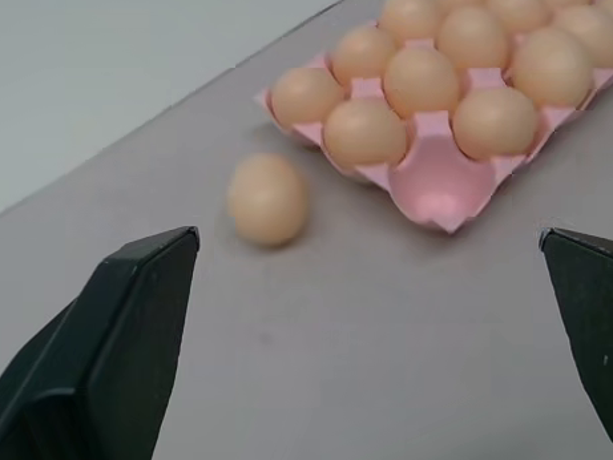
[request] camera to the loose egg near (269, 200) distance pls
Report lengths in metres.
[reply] Maybe 0.236 metres.
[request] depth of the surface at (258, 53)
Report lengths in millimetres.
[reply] 364 millimetres, roughly.
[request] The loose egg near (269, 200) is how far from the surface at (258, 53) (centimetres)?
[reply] About 16.9 centimetres, straight-line.
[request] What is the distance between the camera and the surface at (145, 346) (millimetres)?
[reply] The surface at (145, 346) sits about 74 millimetres away.
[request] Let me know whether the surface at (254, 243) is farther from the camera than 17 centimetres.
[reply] yes
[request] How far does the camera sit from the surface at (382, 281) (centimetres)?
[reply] It's 23.3 centimetres away.
